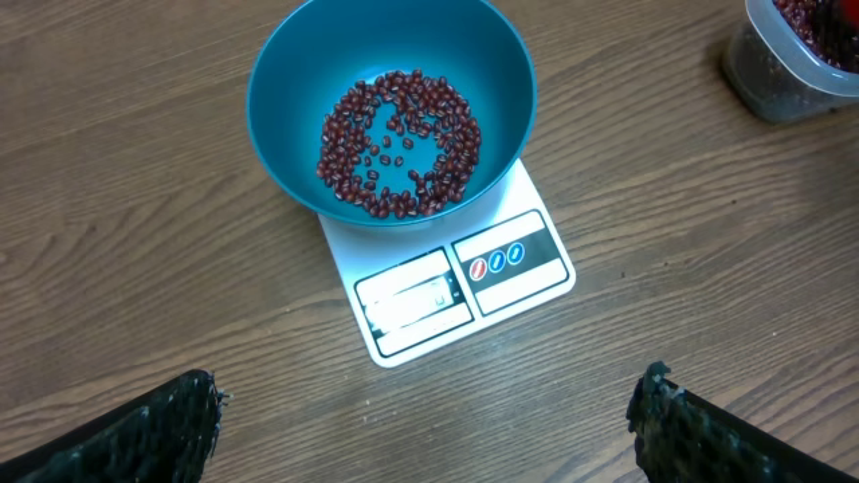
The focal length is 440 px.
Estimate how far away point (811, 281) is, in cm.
31.2
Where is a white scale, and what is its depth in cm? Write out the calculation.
Pixel: (443, 275)
Edge pixels: (347, 295), (548, 215)
Span in pixels = √((548 - 347)² + (295 - 215)²) = 216 px
Physical span ≈ 15.1 cm
Depth = focal length × physical span / span in pixels = 440 × 15.1 / 216 = 30.8 cm
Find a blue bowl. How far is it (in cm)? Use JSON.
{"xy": [344, 40], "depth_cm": 29.7}
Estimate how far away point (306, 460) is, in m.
0.288
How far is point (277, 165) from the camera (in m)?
0.250
